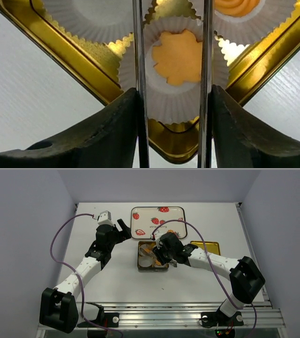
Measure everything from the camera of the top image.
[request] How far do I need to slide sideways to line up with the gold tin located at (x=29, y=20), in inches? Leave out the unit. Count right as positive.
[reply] -4.0
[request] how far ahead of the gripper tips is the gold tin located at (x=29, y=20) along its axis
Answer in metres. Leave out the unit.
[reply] 0.062
